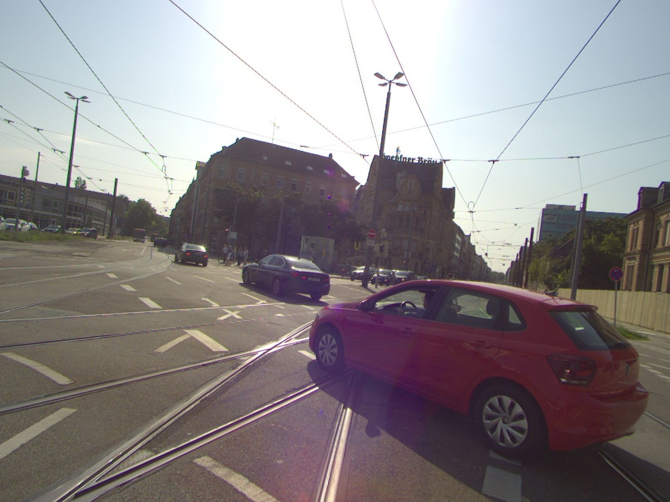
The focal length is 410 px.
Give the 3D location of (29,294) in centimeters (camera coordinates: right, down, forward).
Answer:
(-630, 86, 835)

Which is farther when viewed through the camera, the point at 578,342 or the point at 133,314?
the point at 133,314

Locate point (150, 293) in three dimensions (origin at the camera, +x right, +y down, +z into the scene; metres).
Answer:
(-4.83, 1.08, 10.66)

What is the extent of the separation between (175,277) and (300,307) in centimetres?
684

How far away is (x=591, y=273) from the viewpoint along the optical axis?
58960 millimetres

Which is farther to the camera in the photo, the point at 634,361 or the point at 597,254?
the point at 597,254

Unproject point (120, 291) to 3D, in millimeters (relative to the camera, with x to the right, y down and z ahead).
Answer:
(-5518, 999, 10459)

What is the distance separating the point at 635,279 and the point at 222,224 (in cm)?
5454

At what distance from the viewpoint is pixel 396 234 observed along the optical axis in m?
78.5

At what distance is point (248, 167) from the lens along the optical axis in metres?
67.1

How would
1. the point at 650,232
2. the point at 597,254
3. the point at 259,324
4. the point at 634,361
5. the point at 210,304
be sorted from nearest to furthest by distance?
the point at 634,361 → the point at 259,324 → the point at 210,304 → the point at 650,232 → the point at 597,254

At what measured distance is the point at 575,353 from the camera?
336cm

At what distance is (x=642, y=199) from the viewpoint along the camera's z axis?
4666cm

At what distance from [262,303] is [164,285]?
3350 millimetres

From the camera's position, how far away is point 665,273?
39230 mm

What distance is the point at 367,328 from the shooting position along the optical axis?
5046 millimetres

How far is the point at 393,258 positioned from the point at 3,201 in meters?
65.0

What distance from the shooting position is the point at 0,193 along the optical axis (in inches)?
2620

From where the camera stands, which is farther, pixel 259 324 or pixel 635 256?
pixel 635 256

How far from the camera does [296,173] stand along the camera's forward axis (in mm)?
70577

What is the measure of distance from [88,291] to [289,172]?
6186 centimetres

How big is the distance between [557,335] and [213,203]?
2629 inches

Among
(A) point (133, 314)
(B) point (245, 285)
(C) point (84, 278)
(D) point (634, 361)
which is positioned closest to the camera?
(D) point (634, 361)
